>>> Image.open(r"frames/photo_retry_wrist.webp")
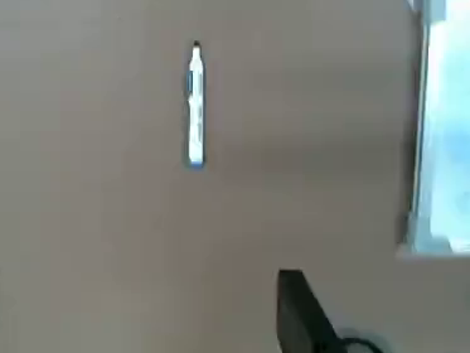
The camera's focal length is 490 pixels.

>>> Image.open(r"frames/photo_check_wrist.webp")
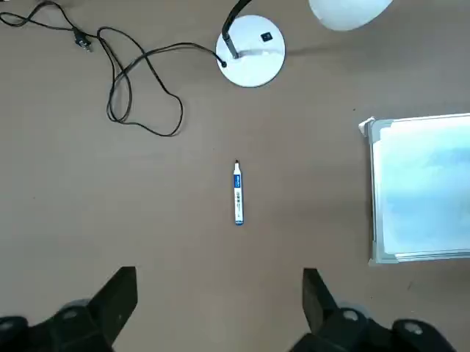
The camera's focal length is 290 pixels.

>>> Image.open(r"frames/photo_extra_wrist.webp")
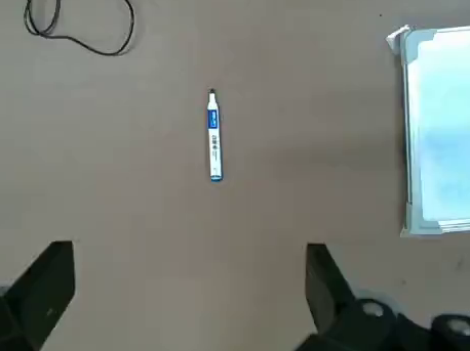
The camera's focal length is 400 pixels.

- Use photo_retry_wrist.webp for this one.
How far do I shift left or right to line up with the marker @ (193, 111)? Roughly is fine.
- Right by 3 centimeters.
